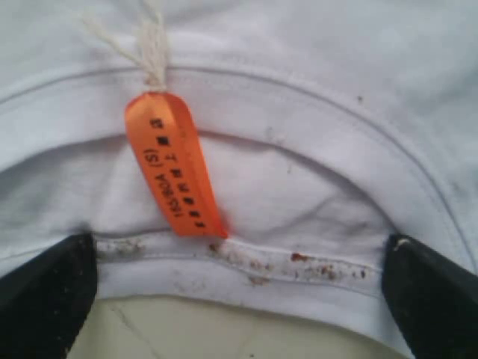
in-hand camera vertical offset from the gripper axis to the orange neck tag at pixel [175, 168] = Up: 3.6 cm
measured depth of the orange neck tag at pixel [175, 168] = 9.8 cm
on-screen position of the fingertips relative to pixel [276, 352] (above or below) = Above
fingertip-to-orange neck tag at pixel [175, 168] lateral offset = Left: 1.8 cm
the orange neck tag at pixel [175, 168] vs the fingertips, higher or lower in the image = Higher
